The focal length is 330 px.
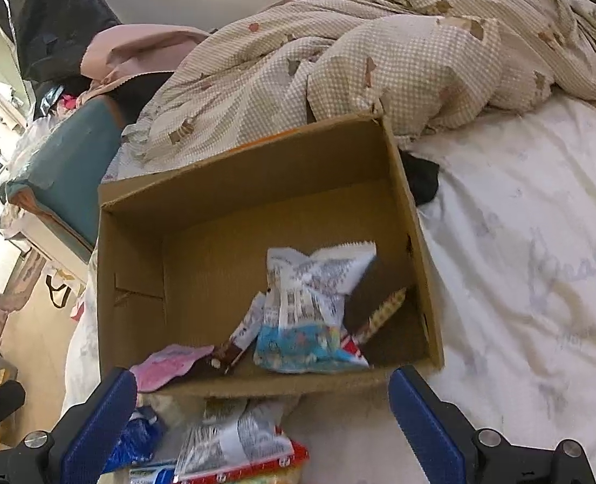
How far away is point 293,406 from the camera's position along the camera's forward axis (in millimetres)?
260

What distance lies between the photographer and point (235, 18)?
4.316 ft

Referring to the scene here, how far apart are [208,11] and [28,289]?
6.686 ft

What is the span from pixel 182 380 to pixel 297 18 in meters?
0.626

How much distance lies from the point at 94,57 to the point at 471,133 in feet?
3.192

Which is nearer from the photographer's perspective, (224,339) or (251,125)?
(224,339)

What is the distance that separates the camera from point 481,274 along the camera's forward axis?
0.906 ft

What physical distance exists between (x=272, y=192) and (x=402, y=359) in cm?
19.7

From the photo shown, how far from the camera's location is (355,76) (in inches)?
16.55

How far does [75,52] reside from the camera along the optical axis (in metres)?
0.732

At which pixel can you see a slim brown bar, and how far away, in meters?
[233,346], 0.301 meters

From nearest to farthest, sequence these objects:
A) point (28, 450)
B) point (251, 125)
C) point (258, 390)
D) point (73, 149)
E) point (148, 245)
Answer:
point (28, 450) < point (258, 390) < point (148, 245) < point (251, 125) < point (73, 149)

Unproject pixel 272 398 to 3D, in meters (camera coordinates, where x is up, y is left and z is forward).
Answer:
(-0.122, 0.018, 0.240)

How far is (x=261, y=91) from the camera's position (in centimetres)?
51.1

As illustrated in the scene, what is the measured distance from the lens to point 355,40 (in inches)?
16.33

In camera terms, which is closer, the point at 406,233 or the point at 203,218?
the point at 406,233

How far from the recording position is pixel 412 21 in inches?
14.87

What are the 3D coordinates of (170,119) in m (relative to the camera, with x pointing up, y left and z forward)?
(0.276, 0.271, 0.661)
